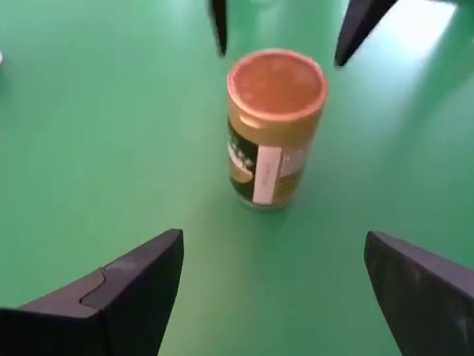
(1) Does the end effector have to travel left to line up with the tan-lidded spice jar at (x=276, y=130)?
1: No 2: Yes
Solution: 1
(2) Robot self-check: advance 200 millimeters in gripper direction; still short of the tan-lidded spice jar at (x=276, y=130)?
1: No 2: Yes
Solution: 1
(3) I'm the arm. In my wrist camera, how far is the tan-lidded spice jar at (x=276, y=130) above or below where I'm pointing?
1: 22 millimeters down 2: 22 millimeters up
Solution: 2
